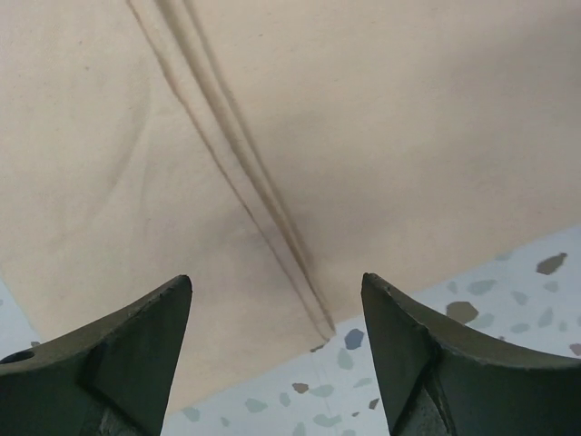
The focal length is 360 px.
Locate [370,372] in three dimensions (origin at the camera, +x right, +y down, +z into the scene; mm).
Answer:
(50, 102, 236)

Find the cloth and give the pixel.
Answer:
[391,136]

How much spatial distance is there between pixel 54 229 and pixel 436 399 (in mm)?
226

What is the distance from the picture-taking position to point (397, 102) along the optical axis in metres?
0.19

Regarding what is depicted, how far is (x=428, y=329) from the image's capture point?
87 millimetres

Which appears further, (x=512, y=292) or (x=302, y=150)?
(x=512, y=292)

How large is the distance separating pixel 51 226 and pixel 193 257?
0.09 meters

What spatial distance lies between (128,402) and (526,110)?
0.749 ft

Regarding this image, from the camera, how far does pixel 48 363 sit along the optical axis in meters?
0.06

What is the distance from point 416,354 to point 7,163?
237 millimetres

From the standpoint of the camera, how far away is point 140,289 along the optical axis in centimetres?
22.3

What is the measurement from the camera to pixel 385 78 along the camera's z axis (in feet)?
0.63

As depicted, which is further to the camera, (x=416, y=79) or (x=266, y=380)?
(x=266, y=380)

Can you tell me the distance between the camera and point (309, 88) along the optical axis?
19.2 cm

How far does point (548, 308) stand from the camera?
0.22 metres

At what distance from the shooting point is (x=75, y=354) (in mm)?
72

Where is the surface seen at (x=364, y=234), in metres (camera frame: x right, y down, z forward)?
(0.041, 0.008, 0.213)

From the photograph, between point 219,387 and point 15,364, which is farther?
point 219,387
